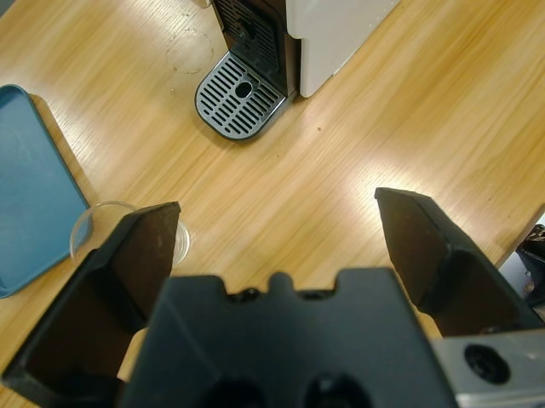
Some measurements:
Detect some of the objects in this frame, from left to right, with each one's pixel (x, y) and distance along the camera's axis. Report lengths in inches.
- blue tray: [41, 202]; 11.9 in
- clear glass cup: [95, 224]; 11.8 in
- coffee machine: [279, 50]; 8.0 in

